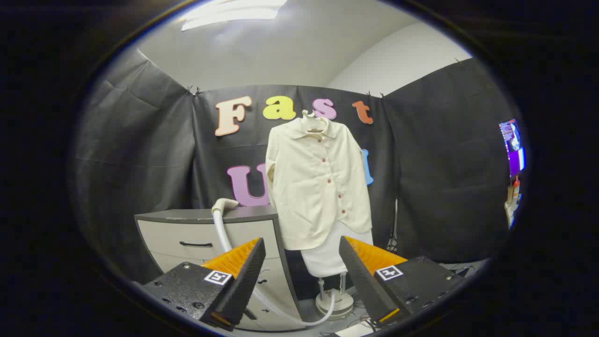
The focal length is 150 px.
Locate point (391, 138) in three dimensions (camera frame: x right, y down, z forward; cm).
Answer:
(81.3, -37.6, 120.1)

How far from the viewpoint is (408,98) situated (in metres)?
0.99

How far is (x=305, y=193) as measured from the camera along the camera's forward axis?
1.912 ft

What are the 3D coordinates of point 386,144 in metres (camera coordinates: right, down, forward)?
(0.724, -0.295, 1.166)

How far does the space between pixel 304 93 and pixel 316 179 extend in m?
0.91

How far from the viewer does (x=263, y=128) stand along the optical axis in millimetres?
948

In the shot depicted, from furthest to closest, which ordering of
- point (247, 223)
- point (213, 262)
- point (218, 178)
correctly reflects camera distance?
point (218, 178) → point (247, 223) → point (213, 262)

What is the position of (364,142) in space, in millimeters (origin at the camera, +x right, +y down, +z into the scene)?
(496, -300, 1139)

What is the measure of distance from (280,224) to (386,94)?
177.0cm

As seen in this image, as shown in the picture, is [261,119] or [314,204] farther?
[261,119]

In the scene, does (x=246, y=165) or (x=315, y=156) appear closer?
(x=315, y=156)

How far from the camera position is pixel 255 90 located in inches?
38.67

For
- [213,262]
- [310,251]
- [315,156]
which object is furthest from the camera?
[315,156]

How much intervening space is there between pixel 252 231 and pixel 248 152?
0.66m

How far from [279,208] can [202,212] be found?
0.990ft

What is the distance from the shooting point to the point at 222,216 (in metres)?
0.38

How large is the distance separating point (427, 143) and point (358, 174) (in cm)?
82.0

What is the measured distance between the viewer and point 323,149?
2.149 ft

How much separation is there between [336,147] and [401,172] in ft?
2.77

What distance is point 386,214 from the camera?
3.638 feet

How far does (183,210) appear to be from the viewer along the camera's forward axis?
0.53 meters

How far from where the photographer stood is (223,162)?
0.86 meters

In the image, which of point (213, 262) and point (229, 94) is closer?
point (213, 262)
